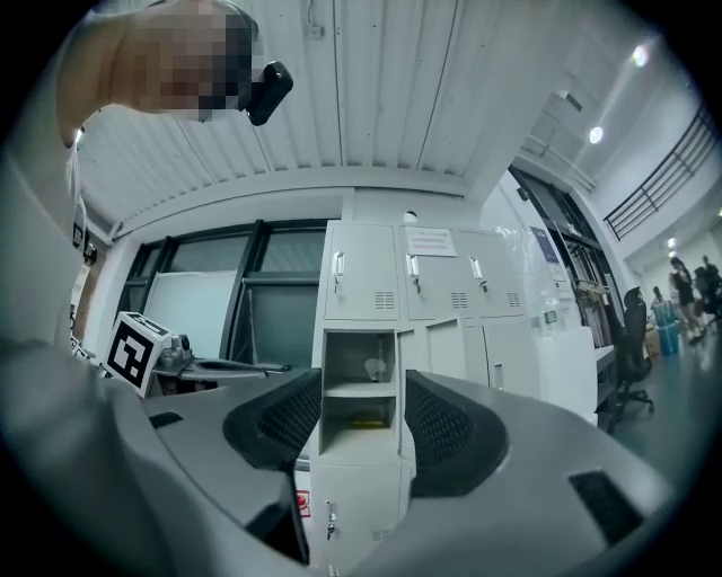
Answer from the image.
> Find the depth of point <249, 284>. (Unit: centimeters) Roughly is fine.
about 136 cm
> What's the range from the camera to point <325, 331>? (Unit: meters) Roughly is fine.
about 0.56 m
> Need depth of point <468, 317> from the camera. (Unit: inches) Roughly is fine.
about 22 in
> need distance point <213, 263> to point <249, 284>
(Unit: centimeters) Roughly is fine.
about 75 cm
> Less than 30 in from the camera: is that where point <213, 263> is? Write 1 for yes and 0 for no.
0
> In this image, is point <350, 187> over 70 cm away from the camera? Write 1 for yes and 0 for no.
1
